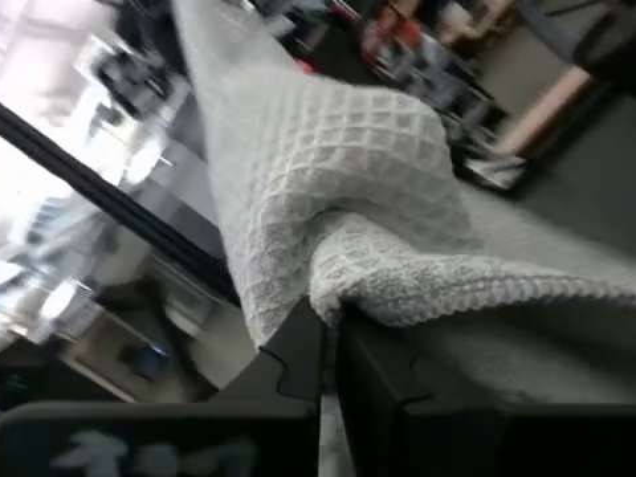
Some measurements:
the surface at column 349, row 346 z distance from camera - 8.3 centimetres
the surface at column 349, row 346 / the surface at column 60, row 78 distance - 388.8 centimetres
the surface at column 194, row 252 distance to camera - 67.2 centimetres
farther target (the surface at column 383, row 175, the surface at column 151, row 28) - the surface at column 151, row 28
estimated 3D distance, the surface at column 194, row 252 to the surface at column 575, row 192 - 53.0 centimetres
